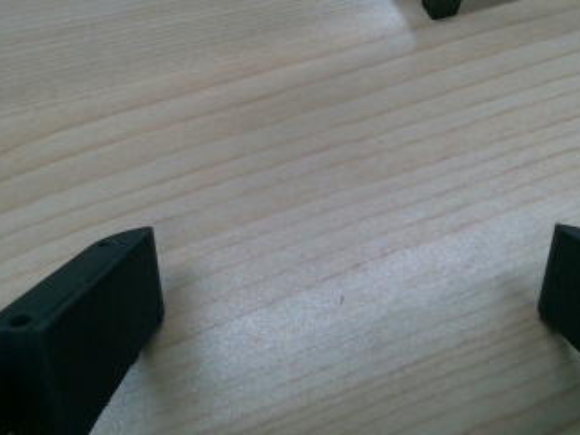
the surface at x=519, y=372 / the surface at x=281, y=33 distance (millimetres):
100
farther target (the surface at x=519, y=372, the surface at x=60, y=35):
surface at x=60, y=35
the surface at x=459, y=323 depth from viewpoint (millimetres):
74
